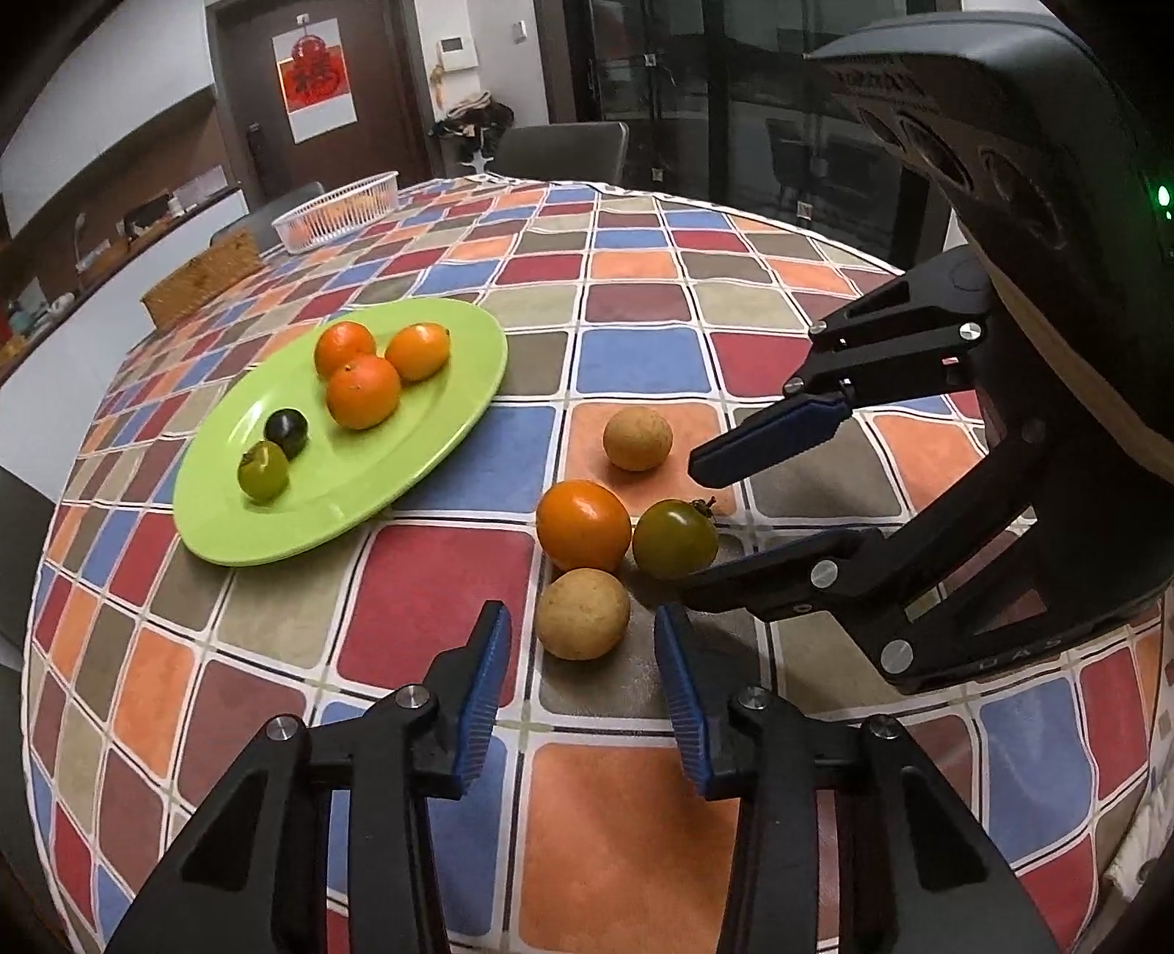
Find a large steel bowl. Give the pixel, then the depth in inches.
I can't answer that: there isn't a large steel bowl in the photo.
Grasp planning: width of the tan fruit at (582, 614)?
1.1 inches.
